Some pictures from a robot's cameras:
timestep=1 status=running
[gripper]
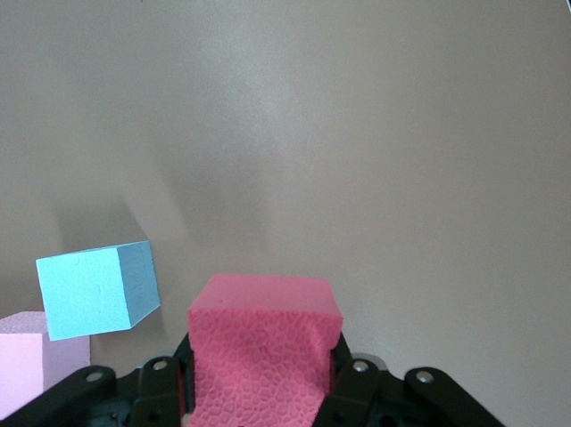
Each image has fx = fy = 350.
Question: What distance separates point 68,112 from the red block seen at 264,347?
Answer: 11.3 in

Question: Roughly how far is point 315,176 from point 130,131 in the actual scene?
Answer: 6.6 in

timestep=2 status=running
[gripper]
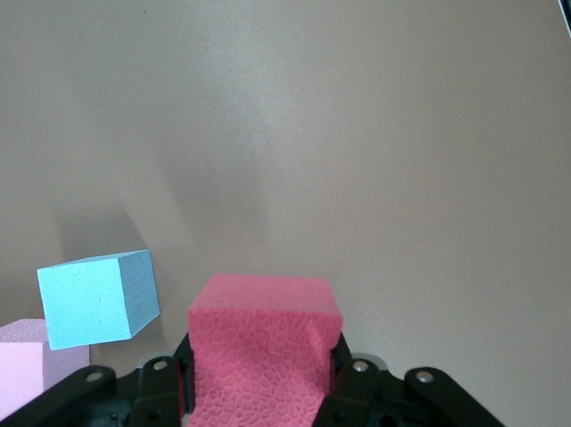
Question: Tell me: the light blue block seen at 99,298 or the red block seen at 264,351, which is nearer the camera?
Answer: the red block

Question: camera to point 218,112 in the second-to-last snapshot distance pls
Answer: 11.8 in

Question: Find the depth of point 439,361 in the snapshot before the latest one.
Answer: 12.3 in

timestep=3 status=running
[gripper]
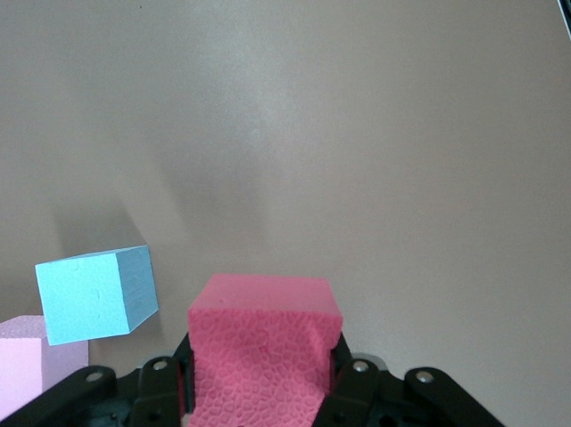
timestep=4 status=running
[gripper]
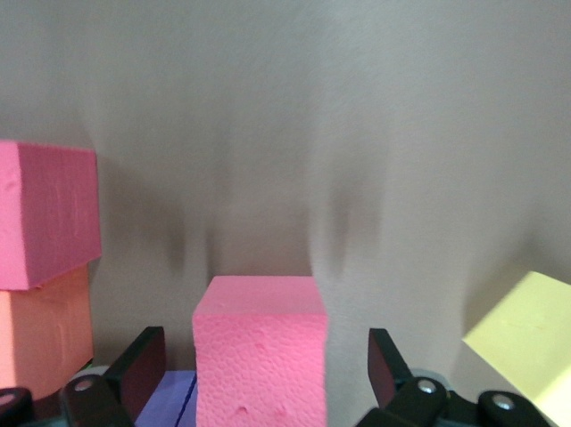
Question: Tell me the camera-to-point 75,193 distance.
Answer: 7.0 in

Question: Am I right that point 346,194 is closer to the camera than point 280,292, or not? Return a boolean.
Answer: false

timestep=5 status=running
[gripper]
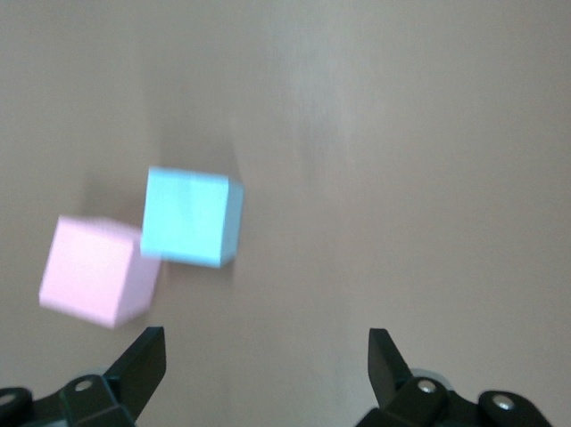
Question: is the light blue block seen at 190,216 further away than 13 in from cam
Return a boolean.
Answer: false

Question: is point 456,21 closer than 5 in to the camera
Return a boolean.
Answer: false

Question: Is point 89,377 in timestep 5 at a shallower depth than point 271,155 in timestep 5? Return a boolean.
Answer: true

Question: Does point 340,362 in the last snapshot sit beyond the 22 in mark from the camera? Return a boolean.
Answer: false

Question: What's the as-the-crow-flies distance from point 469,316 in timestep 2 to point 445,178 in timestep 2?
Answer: 5.0 in

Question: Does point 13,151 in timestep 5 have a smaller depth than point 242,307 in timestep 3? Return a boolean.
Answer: false

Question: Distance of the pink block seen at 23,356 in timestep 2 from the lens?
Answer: 9.8 in

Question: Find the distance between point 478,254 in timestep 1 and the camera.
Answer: 12.2 in

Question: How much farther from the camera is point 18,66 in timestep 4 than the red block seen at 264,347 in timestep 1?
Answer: 2.3 in

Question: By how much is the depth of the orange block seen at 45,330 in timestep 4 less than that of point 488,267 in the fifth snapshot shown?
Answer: 5.0 in

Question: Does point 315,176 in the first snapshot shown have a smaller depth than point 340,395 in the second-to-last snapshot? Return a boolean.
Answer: false

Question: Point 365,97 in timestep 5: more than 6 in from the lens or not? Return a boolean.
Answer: true

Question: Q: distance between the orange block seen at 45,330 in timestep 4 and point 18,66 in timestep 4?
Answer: 5.6 in

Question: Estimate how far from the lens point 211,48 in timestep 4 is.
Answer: 7.5 in

